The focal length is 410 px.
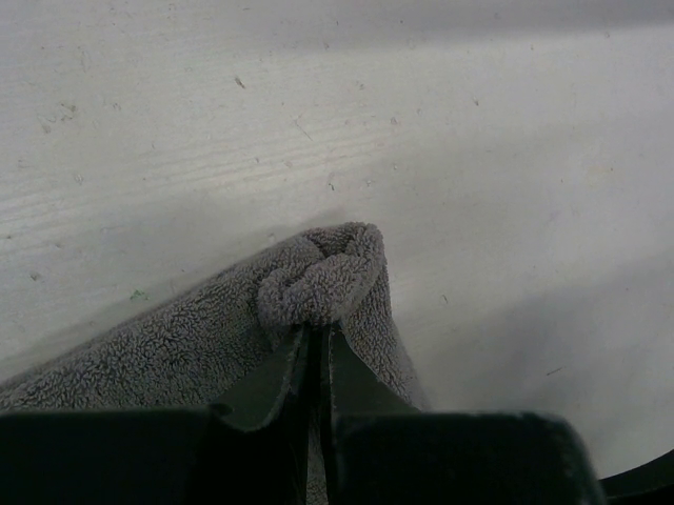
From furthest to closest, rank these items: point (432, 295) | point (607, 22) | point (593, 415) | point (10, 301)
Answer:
point (593, 415)
point (607, 22)
point (432, 295)
point (10, 301)

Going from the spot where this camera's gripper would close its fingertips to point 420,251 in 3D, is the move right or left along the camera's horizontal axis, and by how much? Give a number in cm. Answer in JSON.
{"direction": "right", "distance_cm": 4.3}

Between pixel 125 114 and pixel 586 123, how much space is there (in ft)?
0.710

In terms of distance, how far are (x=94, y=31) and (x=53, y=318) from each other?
0.330 feet

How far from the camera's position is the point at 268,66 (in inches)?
6.25

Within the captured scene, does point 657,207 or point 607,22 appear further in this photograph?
point 657,207

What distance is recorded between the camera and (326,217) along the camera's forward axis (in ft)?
0.563

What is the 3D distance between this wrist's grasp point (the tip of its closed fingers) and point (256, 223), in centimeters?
4.8

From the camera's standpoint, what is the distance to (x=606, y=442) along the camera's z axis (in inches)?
9.37

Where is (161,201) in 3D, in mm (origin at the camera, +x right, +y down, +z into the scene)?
(-67, -20, 151)

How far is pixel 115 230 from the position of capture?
0.147m

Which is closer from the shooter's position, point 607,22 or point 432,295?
point 432,295

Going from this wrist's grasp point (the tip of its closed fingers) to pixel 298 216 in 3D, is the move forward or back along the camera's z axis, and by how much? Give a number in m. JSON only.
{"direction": "forward", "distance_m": 0.020}

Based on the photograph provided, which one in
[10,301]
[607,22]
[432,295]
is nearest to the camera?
[10,301]

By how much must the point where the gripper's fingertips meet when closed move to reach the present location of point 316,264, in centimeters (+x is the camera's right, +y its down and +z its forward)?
(-0.2, -2.1, 0.2)

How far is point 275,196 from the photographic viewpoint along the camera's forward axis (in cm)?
16.4

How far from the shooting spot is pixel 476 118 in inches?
7.52

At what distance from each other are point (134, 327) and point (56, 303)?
27mm

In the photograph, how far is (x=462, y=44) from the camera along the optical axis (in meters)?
0.185

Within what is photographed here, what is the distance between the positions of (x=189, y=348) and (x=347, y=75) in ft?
0.412

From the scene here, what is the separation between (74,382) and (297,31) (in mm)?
154

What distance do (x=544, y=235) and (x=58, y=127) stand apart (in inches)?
8.50

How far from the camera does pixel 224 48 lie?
0.153m

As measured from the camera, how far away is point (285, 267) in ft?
0.508

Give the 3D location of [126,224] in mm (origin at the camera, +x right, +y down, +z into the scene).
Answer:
(-79, -11, 148)

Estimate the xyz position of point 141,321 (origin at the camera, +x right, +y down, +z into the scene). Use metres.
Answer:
(-0.073, 0.024, 0.148)

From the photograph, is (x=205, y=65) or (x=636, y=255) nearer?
(x=205, y=65)
